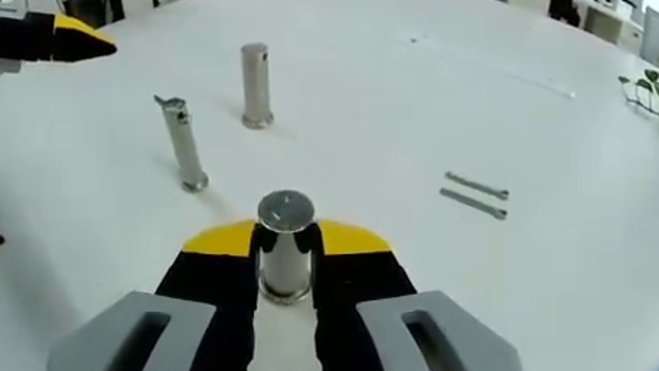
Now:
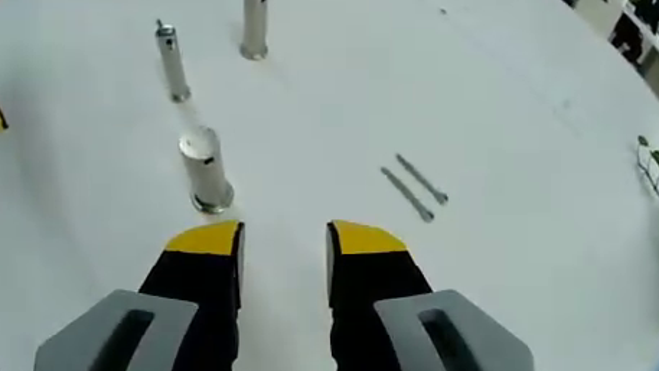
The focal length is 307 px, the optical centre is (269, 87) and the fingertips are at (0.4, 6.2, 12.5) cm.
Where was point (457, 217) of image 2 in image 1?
[524, 205]
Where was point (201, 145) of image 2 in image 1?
[292, 213]
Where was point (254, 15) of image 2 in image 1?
[256, 77]
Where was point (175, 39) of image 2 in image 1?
[185, 113]
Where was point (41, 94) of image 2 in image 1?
[24, 209]
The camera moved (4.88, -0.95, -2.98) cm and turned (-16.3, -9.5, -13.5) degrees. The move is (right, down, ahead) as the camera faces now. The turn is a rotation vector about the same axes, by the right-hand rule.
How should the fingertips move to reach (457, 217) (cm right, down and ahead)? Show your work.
In image 1: (524, 205)
Lens distortion: too large to triangulate
Depth by eye ≈ 17.3 cm
Right of the camera ≈ 13.3 cm
Down from the camera ≈ 9.2 cm
From the fingertips = (right, down, depth) − fingertips = (13.3, 9.2, 17.3) − (0.4, 6.2, 12.5) = (12.9, 3.0, 4.8) cm
Between the fingers? no
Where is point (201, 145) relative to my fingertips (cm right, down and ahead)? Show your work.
In image 1: (292, 213)
Lens distortion: small
Corrected for the turn = (292, 213) rotated by (16.3, 9.5, 13.5) degrees = (322, 129)
Parallax in x = 322 − 201 = 121 px
Pixels from centre = 322 − 269 = 53 px
Depth = (focal length × move right − pixels from centre × move ahead) / parallax = (307 × 4.88 − 53 × (-2.98)) / 121 = (1498.16 − (-157.94)) / 121 = 1656.1 / 121 = 13.7 cm
Right of the camera ≈ -3.2 cm
Down from the camera ≈ 2.6 cm
From the fingertips = (right, down, depth) − fingertips = (-3.2, 2.6, 13.7) − (0.4, 6.2, 12.5) = (-3.6, -3.6, 1.2) cm
Between the fingers? no
